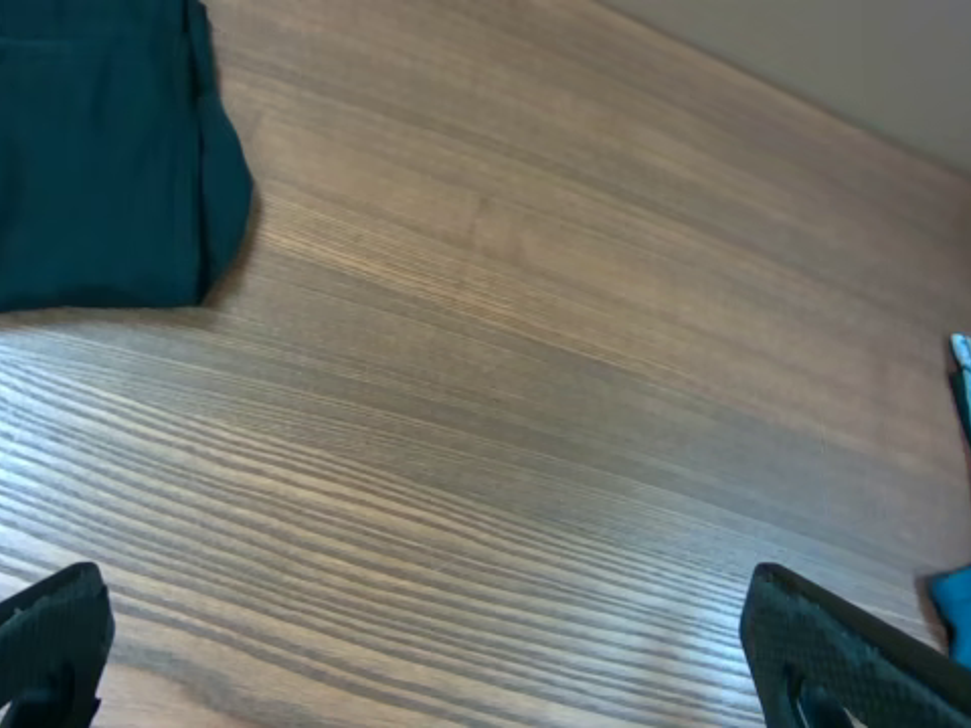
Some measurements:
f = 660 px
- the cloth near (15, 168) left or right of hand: Left.
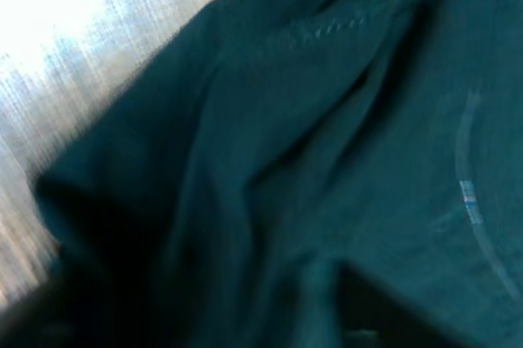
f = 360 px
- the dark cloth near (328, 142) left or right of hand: Right.
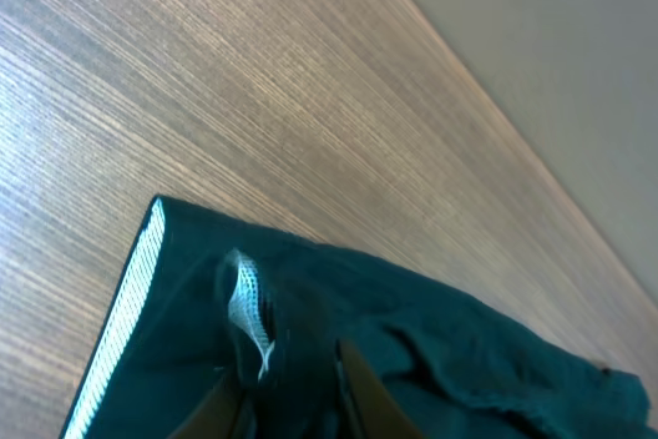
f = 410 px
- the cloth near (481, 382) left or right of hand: Right.
